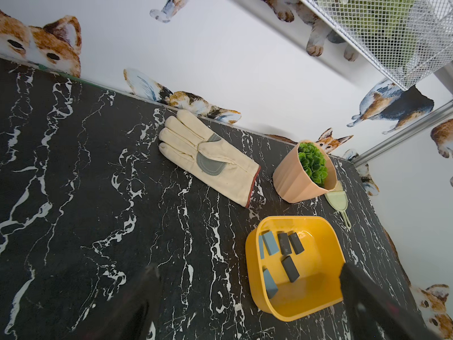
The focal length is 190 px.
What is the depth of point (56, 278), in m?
0.240
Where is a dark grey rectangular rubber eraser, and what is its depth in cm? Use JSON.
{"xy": [293, 274], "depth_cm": 41.3}
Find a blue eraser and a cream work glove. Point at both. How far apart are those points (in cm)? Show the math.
Blue eraser: pixel (268, 236), depth: about 42.4 cm
Cream work glove: pixel (193, 146), depth: about 43.1 cm
Difference in the image plane: about 25.4 cm
Depth difference = 43.1 - 42.4 = 0.7 cm
Straight-line distance = sqrt(difference in the image plane^2 + depth difference^2) = sqrt(25.4^2 + 0.7^2) = 25.4 cm
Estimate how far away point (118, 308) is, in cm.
6.4
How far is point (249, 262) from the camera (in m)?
0.363
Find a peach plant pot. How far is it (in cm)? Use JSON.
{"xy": [296, 189], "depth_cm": 45.0}
